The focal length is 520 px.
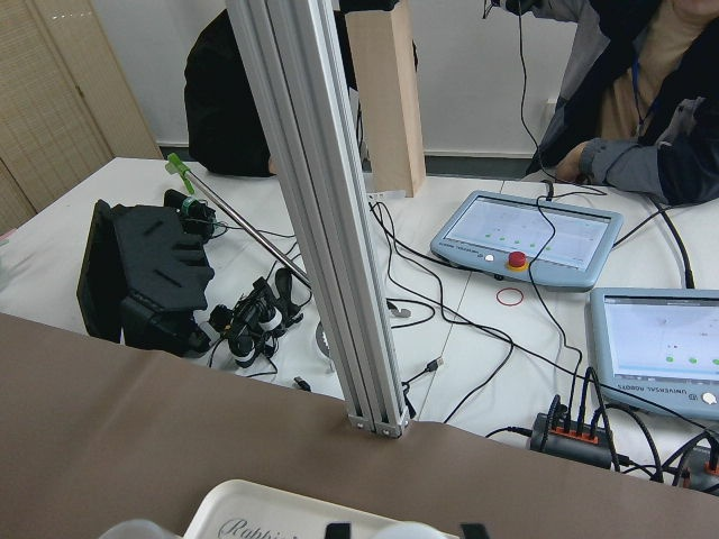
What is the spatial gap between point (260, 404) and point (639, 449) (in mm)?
481

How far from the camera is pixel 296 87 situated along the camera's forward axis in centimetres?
35.0

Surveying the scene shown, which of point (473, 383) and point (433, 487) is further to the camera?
point (473, 383)

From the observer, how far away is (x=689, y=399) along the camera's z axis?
2.153 feet

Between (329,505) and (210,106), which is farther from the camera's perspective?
(210,106)

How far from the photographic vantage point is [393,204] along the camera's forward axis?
3.829 feet

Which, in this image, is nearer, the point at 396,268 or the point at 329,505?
the point at 329,505

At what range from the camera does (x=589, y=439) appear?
642 mm

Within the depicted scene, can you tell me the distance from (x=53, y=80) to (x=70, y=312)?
1.40m

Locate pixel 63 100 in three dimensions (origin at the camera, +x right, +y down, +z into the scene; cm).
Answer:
(-118.5, -66.8, 206.5)

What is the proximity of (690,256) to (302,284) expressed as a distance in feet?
2.26

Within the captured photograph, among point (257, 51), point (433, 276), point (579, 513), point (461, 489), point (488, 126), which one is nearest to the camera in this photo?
point (257, 51)

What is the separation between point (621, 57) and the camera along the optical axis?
1.14 meters

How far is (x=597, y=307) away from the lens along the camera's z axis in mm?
802

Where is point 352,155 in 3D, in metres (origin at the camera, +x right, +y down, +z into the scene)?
(-0.007, -0.085, 0.391)

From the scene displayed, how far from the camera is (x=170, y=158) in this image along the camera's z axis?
4.181 feet

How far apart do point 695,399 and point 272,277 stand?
0.73 m

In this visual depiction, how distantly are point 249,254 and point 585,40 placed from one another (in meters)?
0.91

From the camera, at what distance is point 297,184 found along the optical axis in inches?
16.26

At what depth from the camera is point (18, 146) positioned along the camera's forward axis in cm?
191.6

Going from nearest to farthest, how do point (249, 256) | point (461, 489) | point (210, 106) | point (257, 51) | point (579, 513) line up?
point (257, 51) < point (579, 513) < point (461, 489) < point (249, 256) < point (210, 106)

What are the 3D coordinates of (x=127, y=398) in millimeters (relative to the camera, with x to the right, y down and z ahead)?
(-324, 181, 720)

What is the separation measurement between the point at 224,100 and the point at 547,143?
0.84 m
